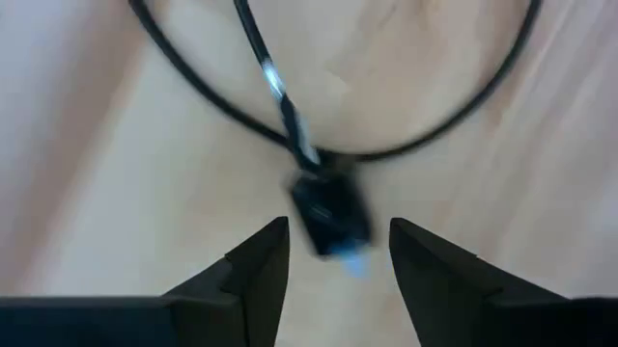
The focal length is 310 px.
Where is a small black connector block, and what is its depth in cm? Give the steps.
Pixel: (326, 198)
Edges: (319, 169), (344, 252)
Size in pixels = √((344 - 319)² + (252 - 169)²) = 87 px
Physical size ≈ 4.3 cm
Distance = focal length × physical size / size in pixels = 310 × 4.3 / 87 = 15.3 cm
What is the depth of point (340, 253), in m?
0.160
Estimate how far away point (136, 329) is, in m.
0.036
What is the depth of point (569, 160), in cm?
20.3
